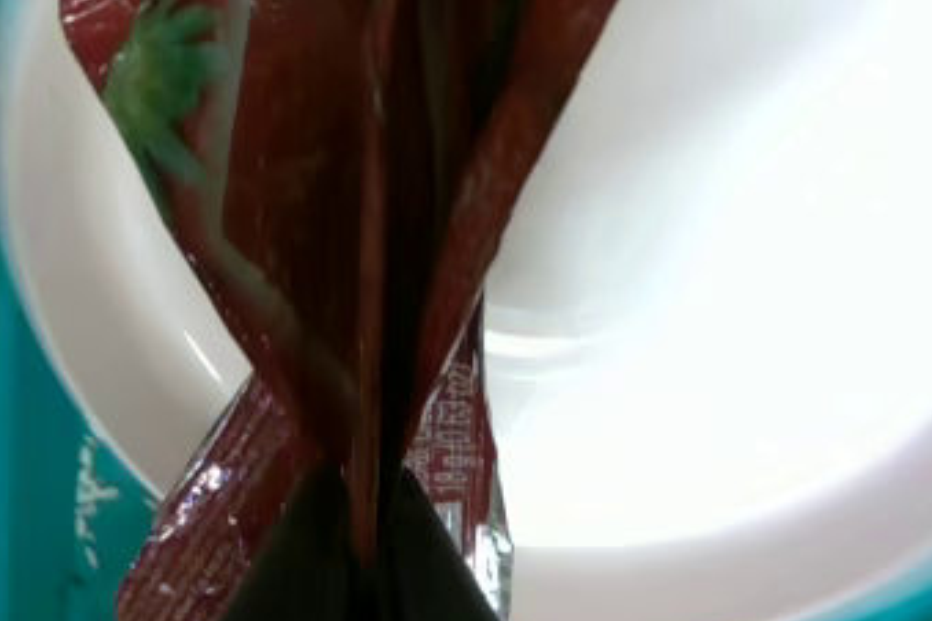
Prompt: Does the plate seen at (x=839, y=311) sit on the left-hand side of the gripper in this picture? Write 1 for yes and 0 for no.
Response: 0

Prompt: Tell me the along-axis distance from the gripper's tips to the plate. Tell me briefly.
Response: Still 6.3 cm.

